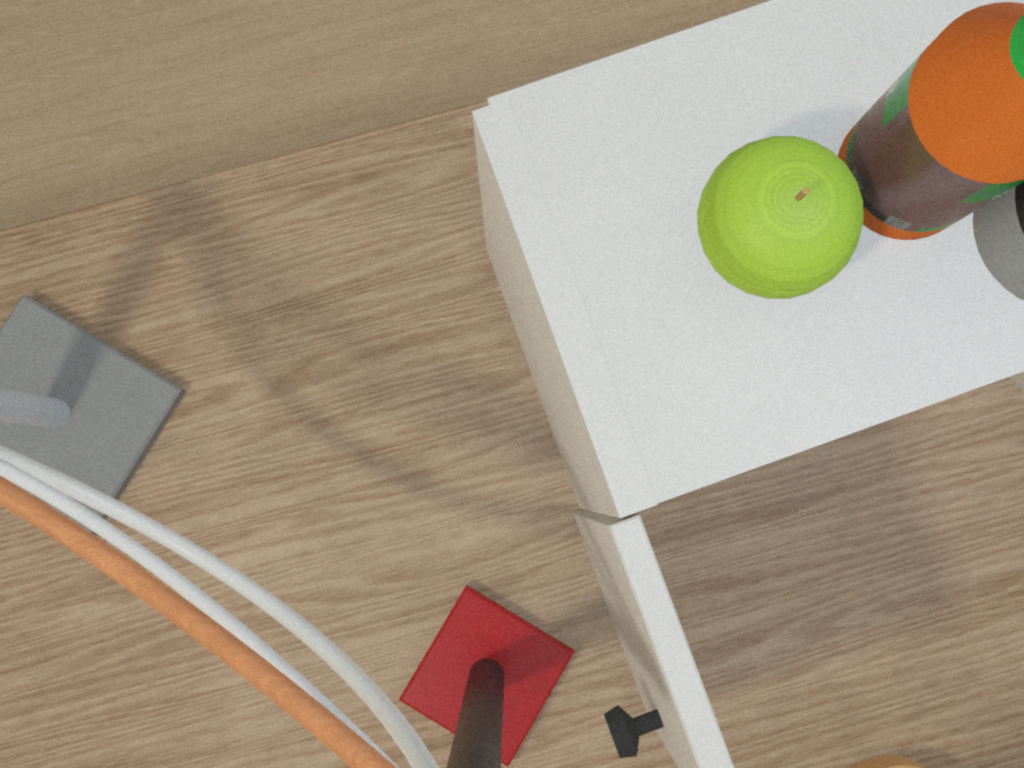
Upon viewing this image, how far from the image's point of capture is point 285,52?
1.415m

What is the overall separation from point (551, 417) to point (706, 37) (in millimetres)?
278

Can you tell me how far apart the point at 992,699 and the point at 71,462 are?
62.9 centimetres

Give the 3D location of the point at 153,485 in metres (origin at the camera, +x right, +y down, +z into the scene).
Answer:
(-0.242, 0.068, 0.730)

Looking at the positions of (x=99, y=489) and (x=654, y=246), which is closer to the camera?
(x=654, y=246)

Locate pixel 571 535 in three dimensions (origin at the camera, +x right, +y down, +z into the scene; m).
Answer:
(0.040, 0.102, 0.727)

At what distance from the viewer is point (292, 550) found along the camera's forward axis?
2.382ft

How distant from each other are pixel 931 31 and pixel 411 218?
373mm

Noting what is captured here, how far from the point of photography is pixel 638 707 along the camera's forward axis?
716 millimetres

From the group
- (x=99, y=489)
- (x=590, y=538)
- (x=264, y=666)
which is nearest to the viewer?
(x=264, y=666)

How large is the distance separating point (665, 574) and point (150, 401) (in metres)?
0.362

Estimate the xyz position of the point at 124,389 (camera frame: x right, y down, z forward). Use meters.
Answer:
(-0.258, 0.004, 0.722)

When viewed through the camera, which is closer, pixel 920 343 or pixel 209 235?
pixel 920 343

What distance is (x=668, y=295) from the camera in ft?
1.536

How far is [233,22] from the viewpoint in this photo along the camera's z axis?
141.9 cm

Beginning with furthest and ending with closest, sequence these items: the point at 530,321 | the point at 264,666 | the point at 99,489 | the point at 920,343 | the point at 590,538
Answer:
the point at 99,489, the point at 590,538, the point at 530,321, the point at 920,343, the point at 264,666

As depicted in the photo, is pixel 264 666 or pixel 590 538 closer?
pixel 264 666

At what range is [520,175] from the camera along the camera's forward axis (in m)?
0.473

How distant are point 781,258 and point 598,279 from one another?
0.085 m

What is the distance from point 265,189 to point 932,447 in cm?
48.9

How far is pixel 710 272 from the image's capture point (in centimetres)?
46.9

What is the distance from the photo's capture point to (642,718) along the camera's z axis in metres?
0.580

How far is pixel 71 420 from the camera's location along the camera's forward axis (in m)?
0.720
